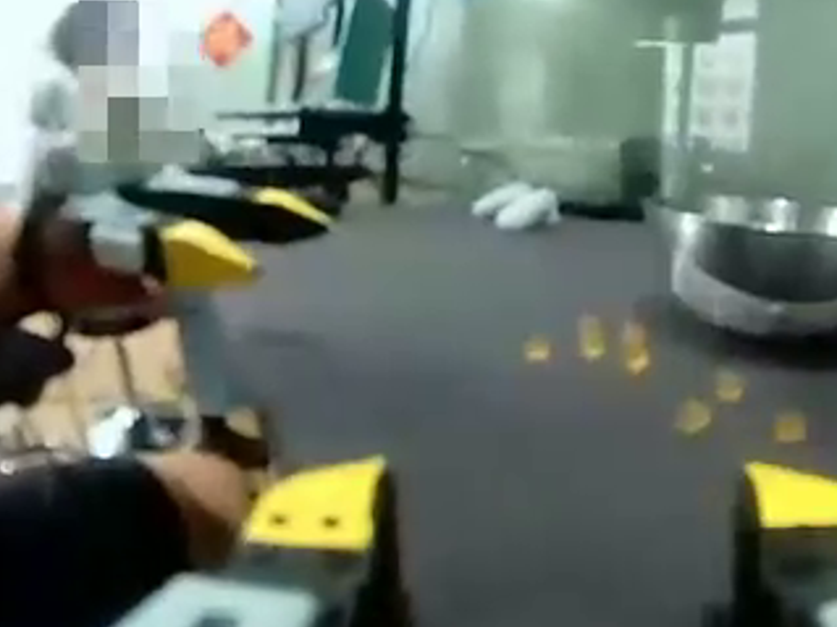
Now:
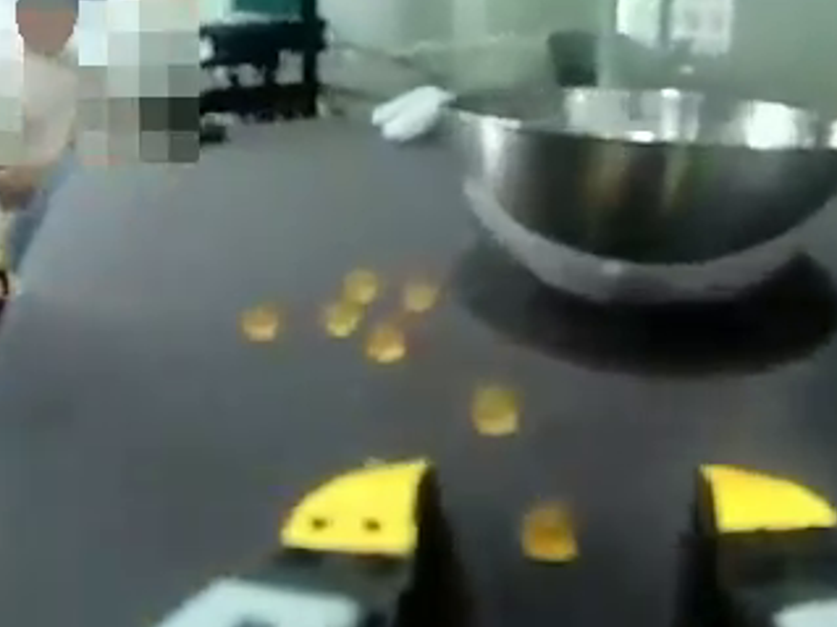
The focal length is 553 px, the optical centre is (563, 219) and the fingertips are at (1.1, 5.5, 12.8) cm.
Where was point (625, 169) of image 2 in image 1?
[756, 248]
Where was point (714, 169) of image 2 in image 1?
[812, 250]
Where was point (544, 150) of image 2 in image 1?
[720, 235]
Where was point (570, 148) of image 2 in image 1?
[730, 233]
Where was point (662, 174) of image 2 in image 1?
[779, 252]
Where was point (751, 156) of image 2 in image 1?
[833, 242]
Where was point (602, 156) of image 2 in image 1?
[746, 239]
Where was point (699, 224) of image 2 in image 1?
[807, 282]
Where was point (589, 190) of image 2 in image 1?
[749, 261]
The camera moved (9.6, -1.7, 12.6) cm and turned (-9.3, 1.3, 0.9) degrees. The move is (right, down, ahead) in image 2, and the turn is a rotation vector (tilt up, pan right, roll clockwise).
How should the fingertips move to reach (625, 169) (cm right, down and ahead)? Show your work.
In image 1: (756, 248)
Lens distortion: too large to triangulate
Depth by eye ~ 17.4 cm
Right of the camera = (x - centre x) * depth / focal length = (625 - 563) * 17.4 / 553 = 2.0 cm
Down from the camera = (y - centre y) * depth / focal length = (169 - 219) * 17.4 / 553 = -1.6 cm
Offset = (right, down, depth) - fingertips = (2.0, -1.6, 17.4) - (1.1, 5.5, 12.8) = (0.9, -7.1, 4.6) cm
Would the fingertips close on that exact spot? no
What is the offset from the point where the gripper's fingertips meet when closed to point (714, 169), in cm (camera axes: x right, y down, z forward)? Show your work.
In image 1: (812, 250)
Lens distortion: too large to triangulate
Depth by eye ~ 16.8 cm
Right of the camera = (x - centre x) * depth / focal length = (714 - 563) * 16.8 / 553 = 4.6 cm
Down from the camera = (y - centre y) * depth / focal length = (169 - 219) * 16.8 / 553 = -1.5 cm
Offset = (right, down, depth) - fingertips = (4.6, -1.5, 16.8) - (1.1, 5.5, 12.8) = (3.5, -7.0, 4.0) cm
Would the fingertips close on that exact spot? no
